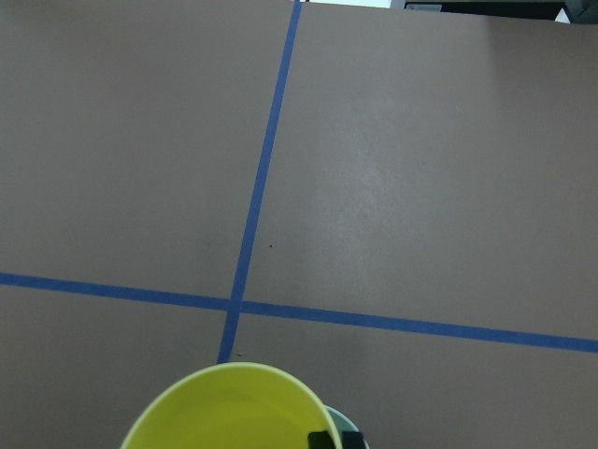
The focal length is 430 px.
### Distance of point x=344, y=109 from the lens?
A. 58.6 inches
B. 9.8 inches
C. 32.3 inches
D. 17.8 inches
D

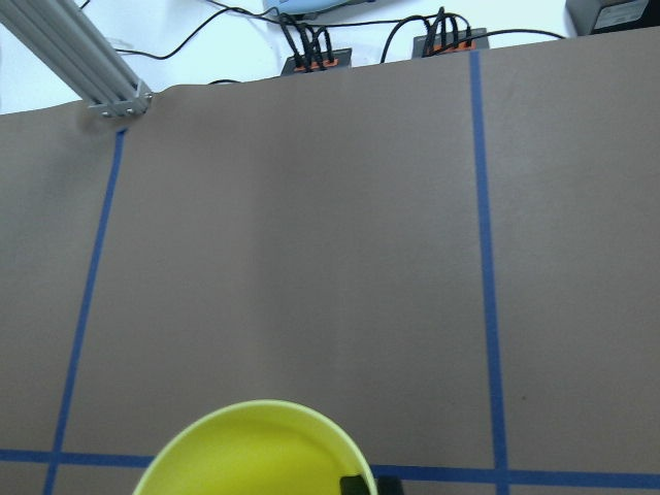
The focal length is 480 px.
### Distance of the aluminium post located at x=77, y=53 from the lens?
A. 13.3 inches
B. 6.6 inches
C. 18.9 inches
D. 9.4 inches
C

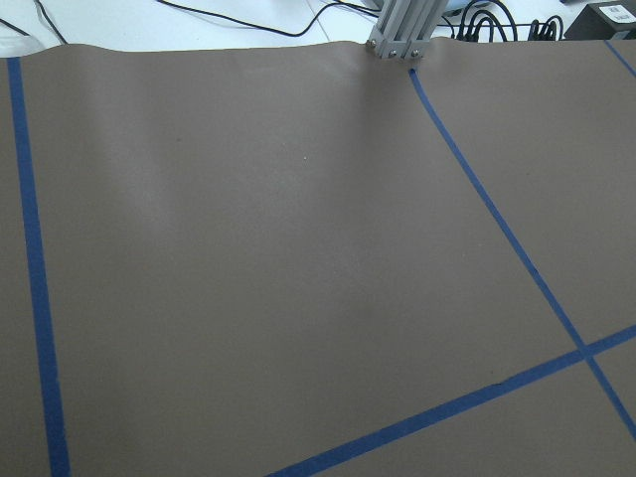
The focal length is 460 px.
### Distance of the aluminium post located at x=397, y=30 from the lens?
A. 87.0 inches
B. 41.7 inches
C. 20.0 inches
C

